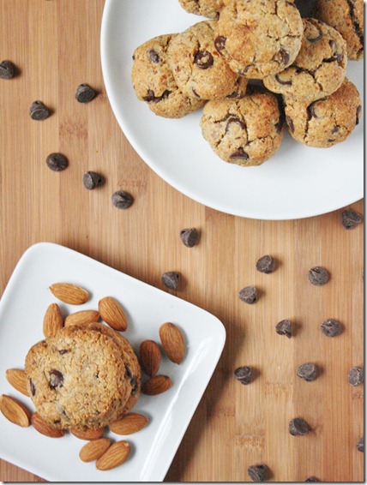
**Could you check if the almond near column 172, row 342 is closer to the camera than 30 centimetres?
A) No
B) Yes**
A

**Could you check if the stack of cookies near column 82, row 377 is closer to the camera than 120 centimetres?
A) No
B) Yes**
B

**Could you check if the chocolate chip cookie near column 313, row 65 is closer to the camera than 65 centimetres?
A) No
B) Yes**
B

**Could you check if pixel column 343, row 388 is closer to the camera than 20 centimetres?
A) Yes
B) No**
B

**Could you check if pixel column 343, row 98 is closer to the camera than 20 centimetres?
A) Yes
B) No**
B

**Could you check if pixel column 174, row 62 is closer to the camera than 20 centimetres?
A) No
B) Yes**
A

